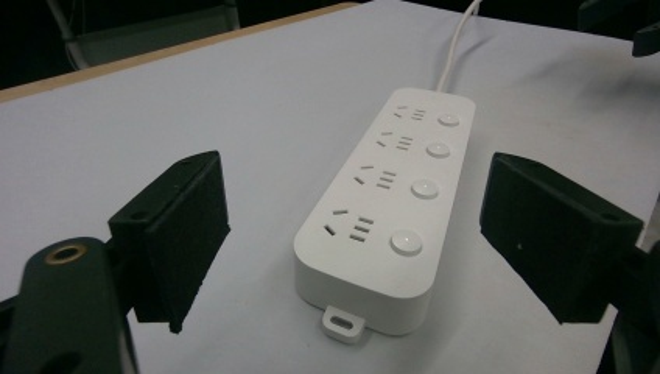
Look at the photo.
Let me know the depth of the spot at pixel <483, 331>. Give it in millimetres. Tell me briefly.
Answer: The z-distance from the camera to the spot at pixel <483, 331> is 159 millimetres.
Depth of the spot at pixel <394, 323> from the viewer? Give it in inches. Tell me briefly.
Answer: In this image, the depth of the spot at pixel <394, 323> is roughly 6.0 inches.
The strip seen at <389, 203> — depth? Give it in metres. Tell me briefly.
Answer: The strip seen at <389, 203> sits 0.183 metres from the camera.
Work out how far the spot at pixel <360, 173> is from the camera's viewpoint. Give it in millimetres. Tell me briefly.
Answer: In this image, the depth of the spot at pixel <360, 173> is roughly 203 millimetres.
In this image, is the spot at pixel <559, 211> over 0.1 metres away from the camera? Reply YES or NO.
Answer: NO
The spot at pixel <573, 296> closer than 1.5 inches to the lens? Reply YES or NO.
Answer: NO
